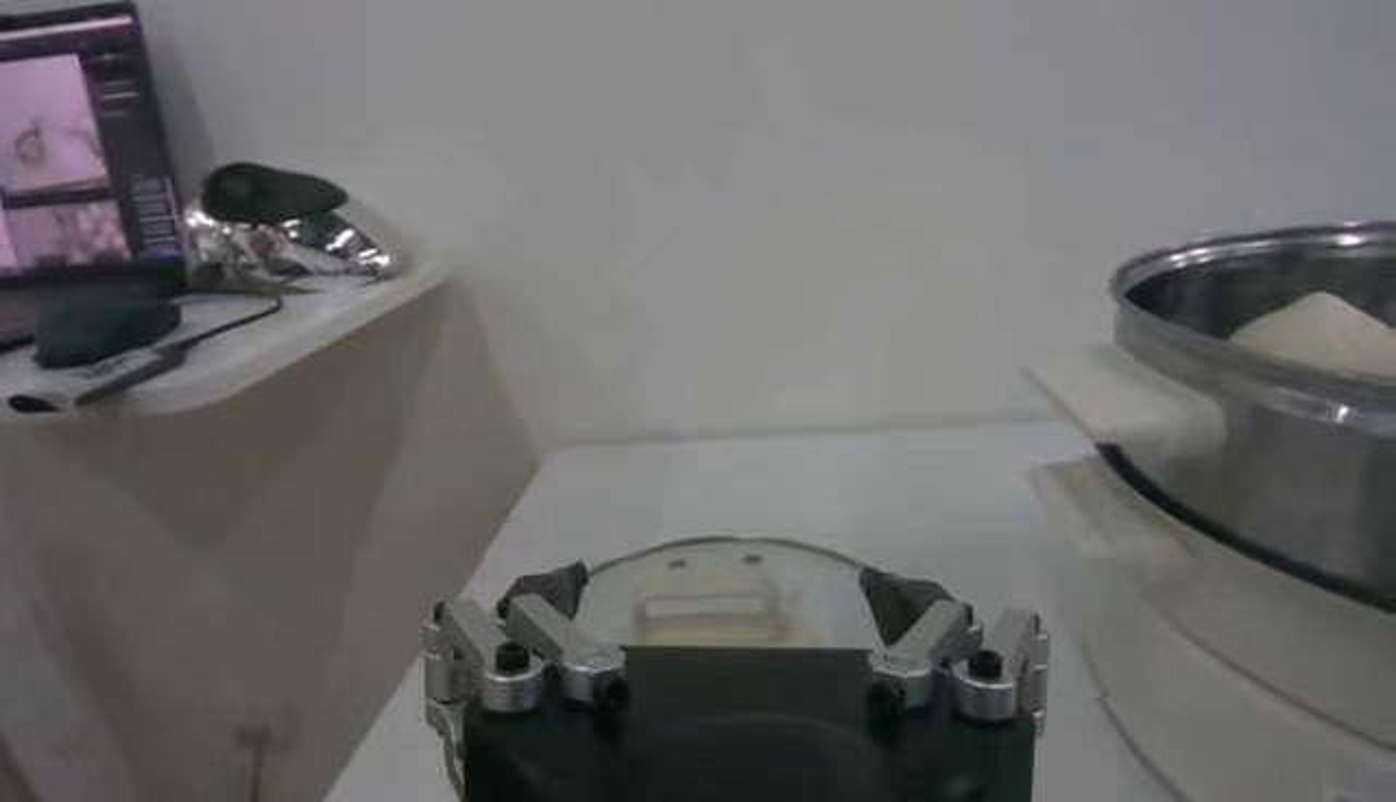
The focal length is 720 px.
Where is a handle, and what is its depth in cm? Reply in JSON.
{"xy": [1137, 410], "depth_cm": 26.7}
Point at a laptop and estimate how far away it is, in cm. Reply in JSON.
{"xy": [90, 201], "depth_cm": 69.1}
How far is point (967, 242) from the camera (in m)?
0.65
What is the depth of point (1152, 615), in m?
0.32
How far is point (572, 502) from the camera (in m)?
0.64
